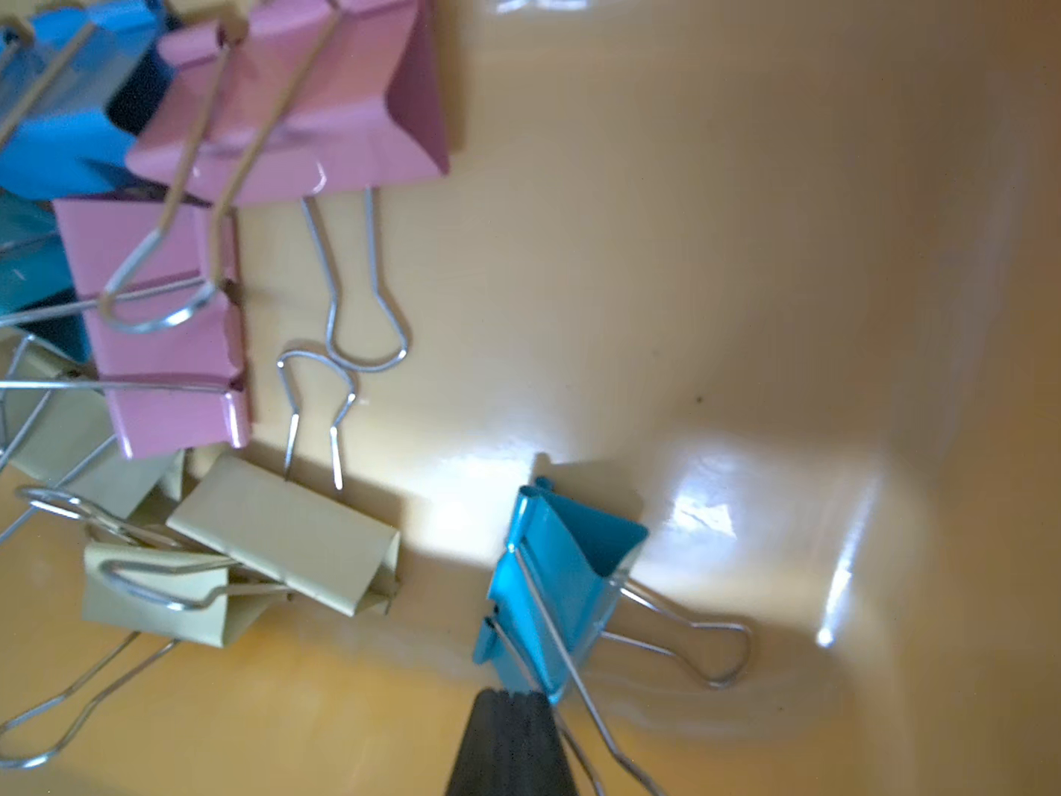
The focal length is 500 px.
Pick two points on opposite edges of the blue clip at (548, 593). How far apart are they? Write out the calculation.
True span ≈ 2.7 cm
Endpoints: (496, 569), (608, 620)
Span in the image = √((608 − 496)² + (620 − 569)²) = 123 px
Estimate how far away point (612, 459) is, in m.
0.106
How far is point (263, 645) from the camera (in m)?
0.138
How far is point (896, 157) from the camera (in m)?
0.074
